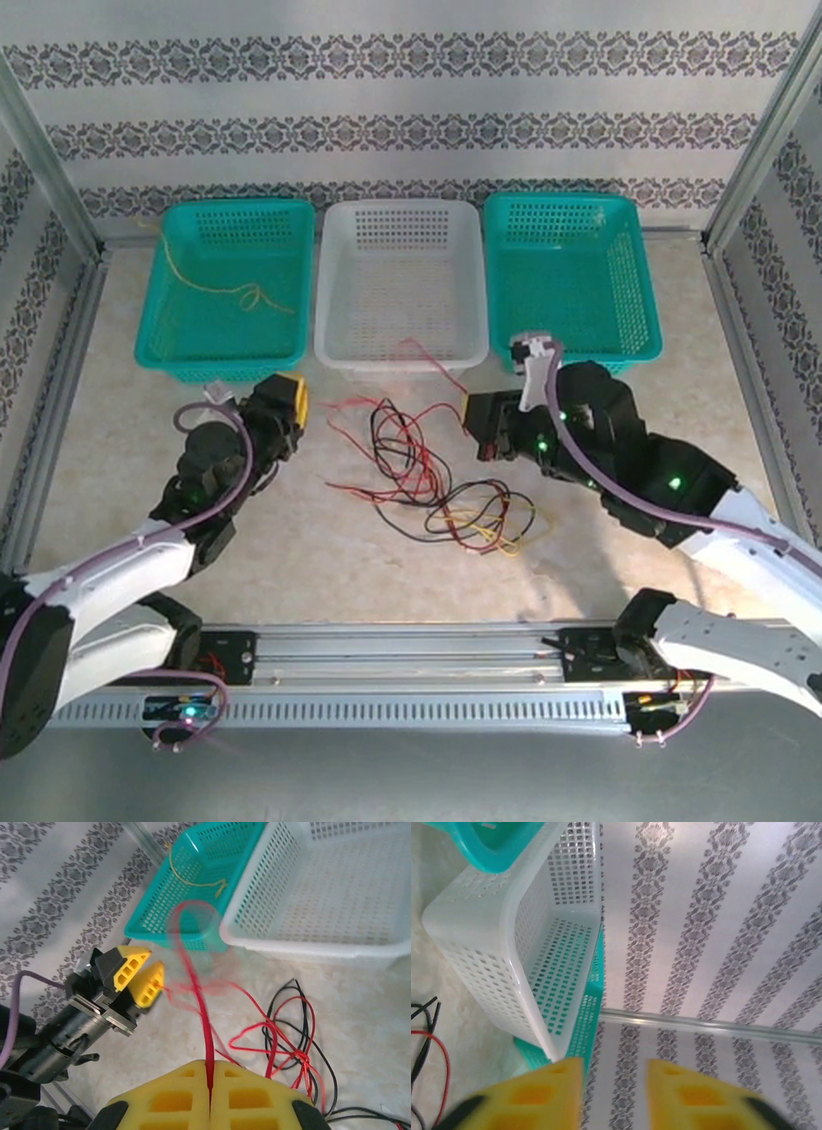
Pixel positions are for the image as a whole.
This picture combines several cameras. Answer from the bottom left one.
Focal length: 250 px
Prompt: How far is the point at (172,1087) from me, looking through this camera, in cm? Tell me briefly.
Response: In camera coordinates, the point at (172,1087) has a depth of 7.1 cm.

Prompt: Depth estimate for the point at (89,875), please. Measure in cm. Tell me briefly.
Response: The point at (89,875) sits 71.4 cm from the camera.

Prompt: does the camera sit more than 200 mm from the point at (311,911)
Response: Yes

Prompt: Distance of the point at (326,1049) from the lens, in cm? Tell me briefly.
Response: Relative to the camera, the point at (326,1049) sits at a depth of 33.8 cm.

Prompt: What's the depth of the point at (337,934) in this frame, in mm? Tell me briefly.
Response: In this image, the depth of the point at (337,934) is roughly 400 mm.

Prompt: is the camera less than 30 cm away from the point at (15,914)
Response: No

